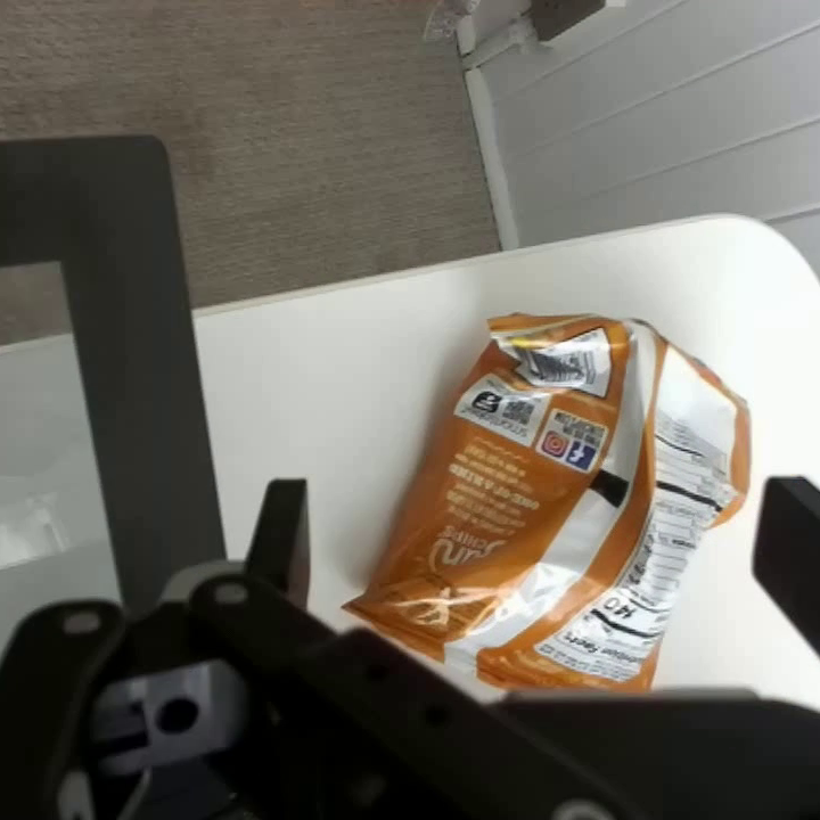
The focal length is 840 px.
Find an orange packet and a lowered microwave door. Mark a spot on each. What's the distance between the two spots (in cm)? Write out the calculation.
Orange packet: pixel (525, 502), depth ≈ 28.2 cm
Lowered microwave door: pixel (138, 365), depth ≈ 19.2 cm
Gap across the image ≈ 11.3 cm
Depth gap = 28.2 − 19.2 = 9.0 cm
Distance = √(gap across the image² + depth gap²) = √(11.3² + 9.0²) = 14.4 cm
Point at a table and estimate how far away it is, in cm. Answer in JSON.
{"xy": [286, 388], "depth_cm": 27.0}
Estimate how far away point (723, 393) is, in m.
0.312
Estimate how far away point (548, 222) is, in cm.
120.5
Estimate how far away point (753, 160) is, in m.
0.908
